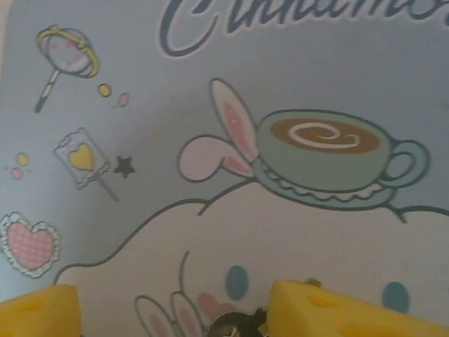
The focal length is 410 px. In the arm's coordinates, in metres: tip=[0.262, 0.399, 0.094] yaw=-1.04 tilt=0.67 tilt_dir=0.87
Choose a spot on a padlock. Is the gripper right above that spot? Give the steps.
Padlock: pixel (237, 330)
Going straight down, the gripper lands at: (182, 298)
Error right in the image ≈ 0.013 m
Error up in the image ≈ -0.008 m
Image right, in the arm's axes = (cos(yaw), sin(yaw)) = (cos(-1.04), sin(-1.04)) = (0.506, -0.862)
Image up, in the arm's axes = (-sin(yaw), cos(yaw)) = (0.862, 0.506)
Move = error right × image right + error up × image up = 0.013 × (0.506, -0.862) + (-0.008) × (0.862, 0.506) = (0.000, -0.015) m
Target = tip + move = (0.262, 0.399) + (0.000, -0.015) = (0.262, 0.384) m
Length of the move = √(0.000² + (-0.015)²) = 0.015 m
Lined up (within 0.02 m)? 0.015 < 0.02, so yes
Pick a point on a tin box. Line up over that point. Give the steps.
Tin box: pixel (146, 108)
Going straight down, the gripper lands at: (182, 298)
Error right in the image ≈ -0.007 m
Error up in the image ≈ 0.048 m
Image right, in the arm's axes = (cos(yaw), sin(yaw)) = (cos(-1.04), sin(-1.04)) = (0.506, -0.862)
Image up, in the arm's axes = (-sin(yaw), cos(yaw)) = (0.862, 0.506)
Move = error right × image right + error up × image up = -0.007 × (0.506, -0.862) + 0.048 × (0.862, 0.506) = (0.038, 0.030) m
Target = tip + move = (0.262, 0.399) + (0.038, 0.030) = (0.300, 0.429) m
Length of the move = √(0.038² + 0.030²) = 0.048 m
Already lined up (within 0.02 m)? 0.048 ≥ 0.02, so no
